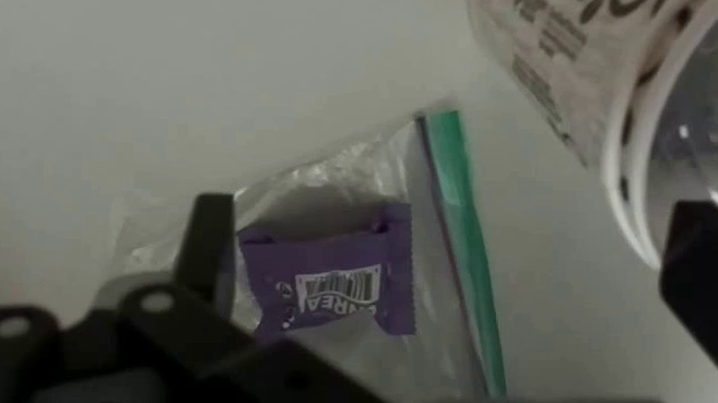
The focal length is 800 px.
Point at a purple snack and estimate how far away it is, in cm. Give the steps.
Pixel: (321, 279)
Opposite edges: (248, 275), (411, 268)
Apparent size = √((411 - 248)² + (275 - 268)²) = 163 px
True size ≈ 5.9 cm
Depth = focal length · true size / apparent size = 800 · 5.9 / 163 = 29.0 cm
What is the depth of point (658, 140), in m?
0.153
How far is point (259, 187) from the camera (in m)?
0.278
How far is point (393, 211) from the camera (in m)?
0.289
